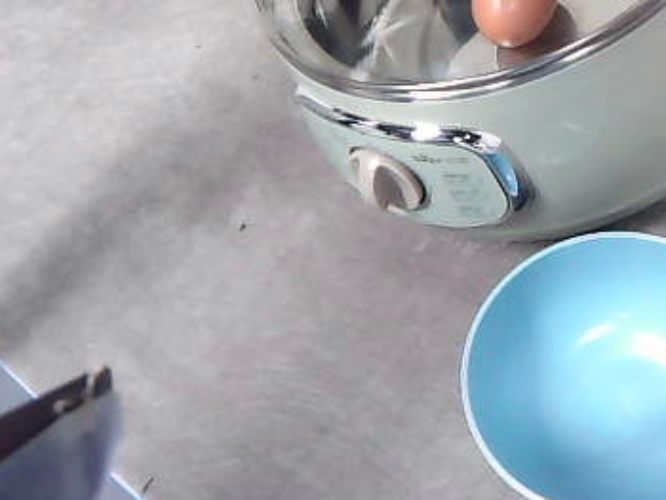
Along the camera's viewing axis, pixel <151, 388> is 51 cm out.
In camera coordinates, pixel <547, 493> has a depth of 34 cm.
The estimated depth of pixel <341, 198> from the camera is 51 cm.
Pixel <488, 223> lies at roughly 38 cm from the camera.
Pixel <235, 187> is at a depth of 56 cm.
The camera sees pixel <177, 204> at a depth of 57 cm.
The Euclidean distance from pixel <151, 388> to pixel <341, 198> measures 15 cm.
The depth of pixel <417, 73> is 47 cm.
